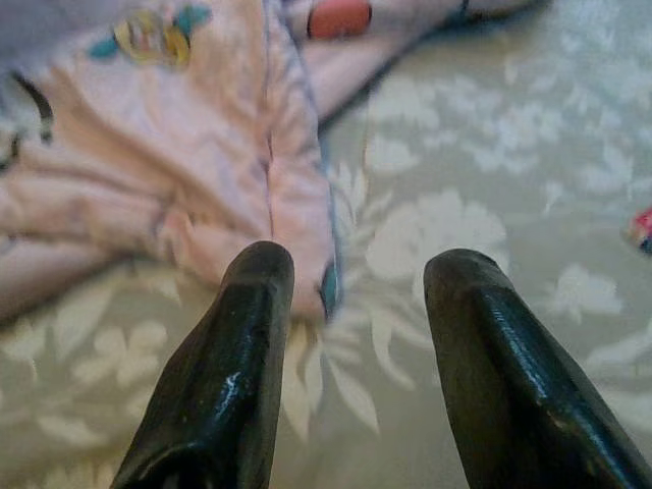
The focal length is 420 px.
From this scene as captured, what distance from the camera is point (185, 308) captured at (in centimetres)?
27.7

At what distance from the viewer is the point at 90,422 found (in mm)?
242

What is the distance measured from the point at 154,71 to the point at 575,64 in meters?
0.46

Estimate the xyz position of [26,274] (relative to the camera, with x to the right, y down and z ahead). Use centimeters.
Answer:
(-19.3, 1.9, 26.5)

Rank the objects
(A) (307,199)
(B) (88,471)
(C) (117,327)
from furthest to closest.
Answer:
(A) (307,199)
(C) (117,327)
(B) (88,471)

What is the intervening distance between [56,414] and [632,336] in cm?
36.7

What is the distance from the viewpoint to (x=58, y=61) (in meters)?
0.36

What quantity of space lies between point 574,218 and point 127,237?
0.34 m

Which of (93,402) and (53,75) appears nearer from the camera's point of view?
(93,402)

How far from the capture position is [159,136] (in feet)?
1.05

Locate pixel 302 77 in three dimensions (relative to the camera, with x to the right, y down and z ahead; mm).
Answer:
(-20, -151, 369)

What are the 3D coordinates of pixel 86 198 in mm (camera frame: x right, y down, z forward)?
(-167, -33, 287)

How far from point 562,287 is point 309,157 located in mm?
216

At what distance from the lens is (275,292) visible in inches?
3.11

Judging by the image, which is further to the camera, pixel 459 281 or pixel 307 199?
pixel 307 199

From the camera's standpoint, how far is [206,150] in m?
0.32

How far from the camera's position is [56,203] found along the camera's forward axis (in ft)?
0.93

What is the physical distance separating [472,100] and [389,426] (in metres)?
0.34

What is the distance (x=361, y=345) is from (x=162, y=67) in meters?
0.30

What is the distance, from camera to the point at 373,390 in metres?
0.25

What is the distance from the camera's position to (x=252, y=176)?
12.44 inches

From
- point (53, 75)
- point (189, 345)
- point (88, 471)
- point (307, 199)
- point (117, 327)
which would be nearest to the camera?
point (189, 345)

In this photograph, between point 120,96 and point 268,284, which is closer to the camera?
point 268,284
